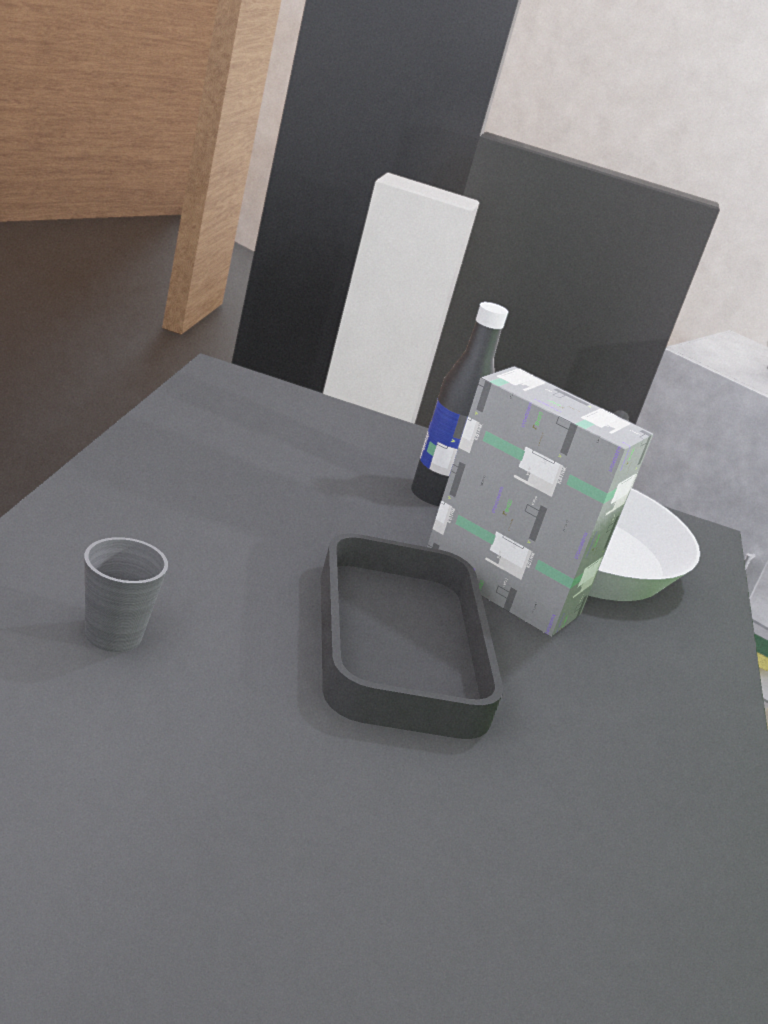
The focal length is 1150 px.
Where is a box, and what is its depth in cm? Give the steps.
Location: (537, 495)
Edge pixels: (489, 599), (571, 394)
Span in pixels = sqrt((571 - 489)^2 + (599 - 394)^2) = 221 px
True span: about 21.9 cm
Distance from the camera = focal length * true span / span in pixels = 1150 * 21.9 / 221 = 114.0 cm
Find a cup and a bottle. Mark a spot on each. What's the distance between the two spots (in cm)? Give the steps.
Cup: pixel (117, 599), depth: about 89.9 cm
Bottle: pixel (457, 405), depth: about 125.0 cm
Difference across the image: about 34.3 cm
Depth difference = 125.0 - 89.9 = 35.1 cm
Total distance = sqrt(difference across the image^2 + depth difference^2) = sqrt(34.3^2 + 35.1^2) = 49.1 cm
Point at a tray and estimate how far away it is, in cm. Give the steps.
Location: (406, 638)
Edge pixels: (321, 622), (494, 650)
Span in pixels = sqrt((494 - 321)^2 + (650 - 622)^2) = 175 px
True span: about 15.4 cm
Distance from the camera = focal length * true span / span in pixels = 1150 * 15.4 / 175 = 101.2 cm
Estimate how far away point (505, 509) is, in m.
1.114
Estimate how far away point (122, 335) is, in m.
3.586
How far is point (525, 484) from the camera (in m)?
1.094
